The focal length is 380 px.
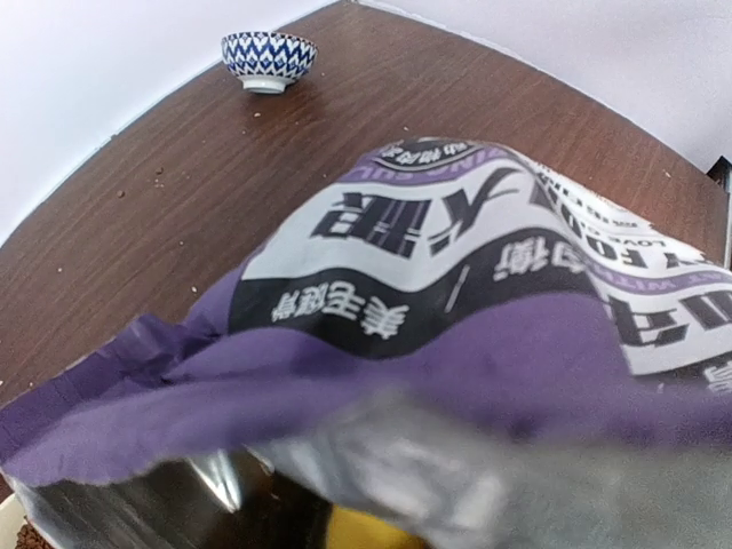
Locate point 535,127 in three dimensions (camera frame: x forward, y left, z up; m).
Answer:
(0.398, -0.186, 0.185)

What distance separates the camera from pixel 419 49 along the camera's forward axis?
1.549 feet

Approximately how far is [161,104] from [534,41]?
0.555 m

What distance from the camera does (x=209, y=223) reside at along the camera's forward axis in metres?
0.333

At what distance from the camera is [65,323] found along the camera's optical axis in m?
0.286

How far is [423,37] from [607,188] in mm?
348

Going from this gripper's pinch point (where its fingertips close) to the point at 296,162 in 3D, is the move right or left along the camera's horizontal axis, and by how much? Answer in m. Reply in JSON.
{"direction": "left", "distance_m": 0.080}

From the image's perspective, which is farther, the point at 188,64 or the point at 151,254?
the point at 188,64

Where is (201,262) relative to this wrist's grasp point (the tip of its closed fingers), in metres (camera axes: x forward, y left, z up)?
(0.221, 0.154, 0.074)

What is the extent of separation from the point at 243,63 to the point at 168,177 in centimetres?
14.7

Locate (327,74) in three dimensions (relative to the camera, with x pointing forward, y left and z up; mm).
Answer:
(440, 62, 270)

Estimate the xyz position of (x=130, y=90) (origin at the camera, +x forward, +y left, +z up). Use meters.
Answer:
(0.407, 0.335, 0.267)

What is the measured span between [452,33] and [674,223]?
0.417 m

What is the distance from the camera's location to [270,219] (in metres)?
0.334

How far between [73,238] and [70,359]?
5.66 inches

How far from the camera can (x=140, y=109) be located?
1.412 feet

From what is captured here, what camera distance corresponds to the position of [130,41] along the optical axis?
1.188 feet

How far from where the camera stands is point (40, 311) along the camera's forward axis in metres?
0.291

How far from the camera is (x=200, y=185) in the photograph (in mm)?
355

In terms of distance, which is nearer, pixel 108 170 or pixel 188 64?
pixel 108 170

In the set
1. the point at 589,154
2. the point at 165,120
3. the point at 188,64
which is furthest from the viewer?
the point at 188,64

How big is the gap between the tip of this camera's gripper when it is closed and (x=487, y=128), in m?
0.397

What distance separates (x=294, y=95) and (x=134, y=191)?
218 mm

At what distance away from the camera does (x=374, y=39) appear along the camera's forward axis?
485mm

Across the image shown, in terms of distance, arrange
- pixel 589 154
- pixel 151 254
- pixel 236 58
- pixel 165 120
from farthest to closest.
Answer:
pixel 165 120 > pixel 589 154 > pixel 236 58 > pixel 151 254
